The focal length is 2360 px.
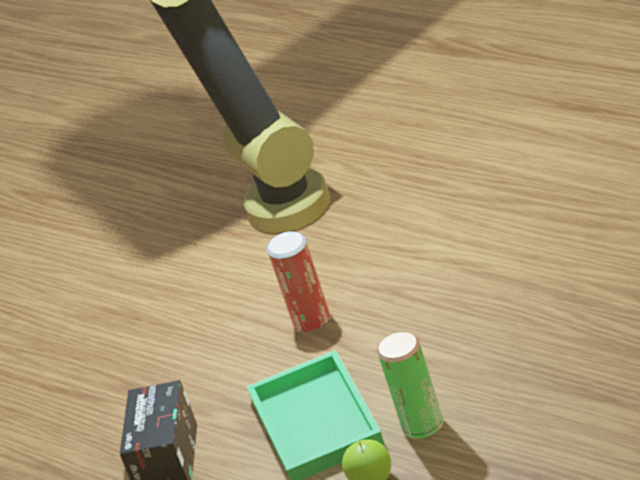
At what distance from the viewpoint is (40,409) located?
10.380ft

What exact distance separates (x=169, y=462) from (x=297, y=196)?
565 mm

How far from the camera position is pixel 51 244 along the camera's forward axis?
11.434ft

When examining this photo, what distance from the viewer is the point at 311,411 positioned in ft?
9.85

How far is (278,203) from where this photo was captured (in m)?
3.35

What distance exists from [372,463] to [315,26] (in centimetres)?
115.3

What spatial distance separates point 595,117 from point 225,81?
550mm

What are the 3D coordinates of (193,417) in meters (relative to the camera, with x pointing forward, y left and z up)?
(3.033, 0.163, -0.228)

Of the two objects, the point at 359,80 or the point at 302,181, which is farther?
the point at 359,80

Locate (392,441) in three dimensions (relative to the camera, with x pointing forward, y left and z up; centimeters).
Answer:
(291.8, -9.0, -24.9)

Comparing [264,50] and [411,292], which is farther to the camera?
[264,50]

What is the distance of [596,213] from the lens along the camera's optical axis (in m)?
3.19

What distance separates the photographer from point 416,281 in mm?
3172

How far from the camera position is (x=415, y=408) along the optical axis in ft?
9.42

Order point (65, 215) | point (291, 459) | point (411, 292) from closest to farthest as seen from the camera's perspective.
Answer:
point (291, 459), point (411, 292), point (65, 215)

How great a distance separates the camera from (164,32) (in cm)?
391.6

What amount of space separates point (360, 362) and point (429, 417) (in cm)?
20.3
